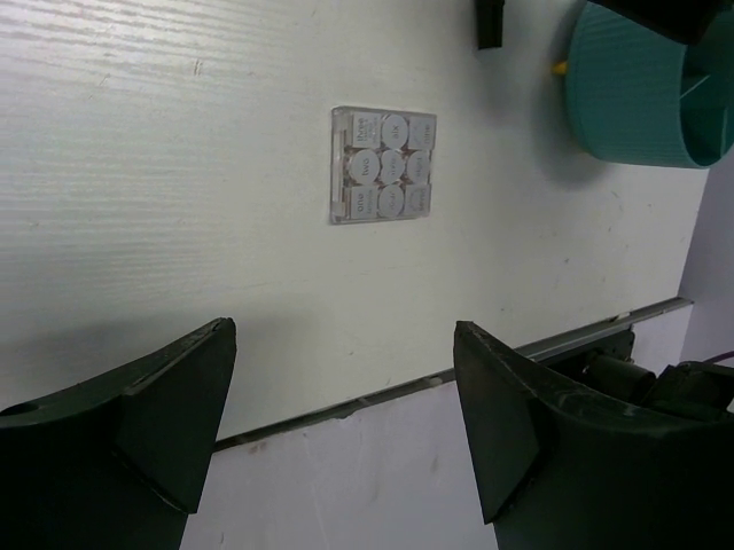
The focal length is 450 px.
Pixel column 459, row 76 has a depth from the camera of 297 mm.
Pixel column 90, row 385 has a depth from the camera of 89 mm.
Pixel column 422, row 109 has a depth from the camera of 287 mm.
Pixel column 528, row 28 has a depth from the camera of 323 mm.
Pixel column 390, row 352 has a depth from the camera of 326 mm.
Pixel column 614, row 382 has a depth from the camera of 456 mm.
